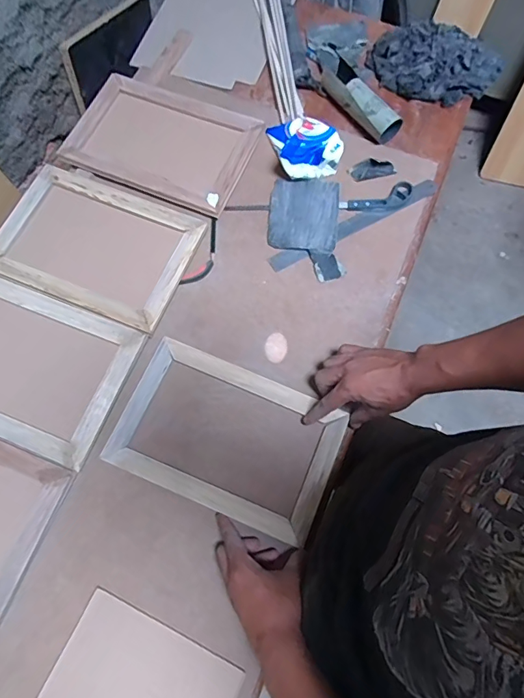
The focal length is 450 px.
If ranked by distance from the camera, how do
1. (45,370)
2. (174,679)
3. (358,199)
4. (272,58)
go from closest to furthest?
(174,679)
(45,370)
(358,199)
(272,58)

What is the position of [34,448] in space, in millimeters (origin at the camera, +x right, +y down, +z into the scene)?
(-306, 134, 600)

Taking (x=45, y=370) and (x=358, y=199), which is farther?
(x=358, y=199)

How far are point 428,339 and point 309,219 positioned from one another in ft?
3.058

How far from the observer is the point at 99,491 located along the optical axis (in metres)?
0.591

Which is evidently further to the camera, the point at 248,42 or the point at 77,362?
the point at 248,42

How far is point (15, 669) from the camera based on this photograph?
20.88 inches

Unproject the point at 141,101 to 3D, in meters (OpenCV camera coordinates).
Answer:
(-0.215, -0.442, 0.794)

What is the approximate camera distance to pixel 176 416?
2.085ft

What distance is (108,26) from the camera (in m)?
1.125

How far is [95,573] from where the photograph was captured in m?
0.566

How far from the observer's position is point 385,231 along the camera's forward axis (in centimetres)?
72.9

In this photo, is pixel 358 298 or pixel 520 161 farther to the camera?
pixel 520 161

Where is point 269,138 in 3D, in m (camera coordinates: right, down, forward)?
(0.013, -0.370, 0.784)

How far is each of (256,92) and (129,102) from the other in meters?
0.235

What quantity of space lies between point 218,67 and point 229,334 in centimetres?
76.1

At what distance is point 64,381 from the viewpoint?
0.645m

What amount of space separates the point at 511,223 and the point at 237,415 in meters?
1.471

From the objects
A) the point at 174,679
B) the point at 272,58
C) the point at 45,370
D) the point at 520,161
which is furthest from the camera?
the point at 520,161

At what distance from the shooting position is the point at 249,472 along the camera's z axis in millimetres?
614

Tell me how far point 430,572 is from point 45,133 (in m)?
1.230

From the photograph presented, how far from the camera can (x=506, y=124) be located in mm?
1573

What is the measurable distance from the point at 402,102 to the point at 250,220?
0.396 metres
